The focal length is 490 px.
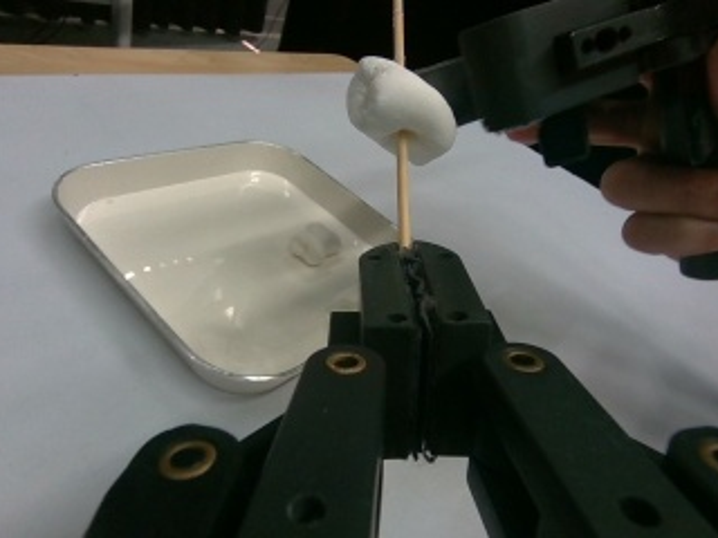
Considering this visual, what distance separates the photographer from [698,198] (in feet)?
0.60

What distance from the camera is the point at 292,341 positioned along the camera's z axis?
0.711 feet

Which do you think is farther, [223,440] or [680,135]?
[680,135]

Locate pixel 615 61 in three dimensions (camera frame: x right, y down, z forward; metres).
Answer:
(0.066, -0.053, 0.125)

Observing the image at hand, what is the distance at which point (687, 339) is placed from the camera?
0.34 meters

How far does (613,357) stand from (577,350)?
2.6cm

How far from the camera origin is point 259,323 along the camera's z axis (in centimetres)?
21.9

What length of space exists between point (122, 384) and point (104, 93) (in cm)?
24.4

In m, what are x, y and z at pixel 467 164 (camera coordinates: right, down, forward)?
(0.100, -0.096, 0.450)

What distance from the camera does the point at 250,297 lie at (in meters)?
0.23

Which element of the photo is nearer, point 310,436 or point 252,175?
point 310,436

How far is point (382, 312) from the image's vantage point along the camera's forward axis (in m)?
0.08

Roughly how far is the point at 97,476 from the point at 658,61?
203mm

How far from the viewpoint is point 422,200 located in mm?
366

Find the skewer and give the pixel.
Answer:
[400,202]

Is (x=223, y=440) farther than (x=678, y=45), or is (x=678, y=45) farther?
(x=678, y=45)

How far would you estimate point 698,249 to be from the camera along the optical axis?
19.2cm

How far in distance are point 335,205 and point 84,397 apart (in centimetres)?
17.7
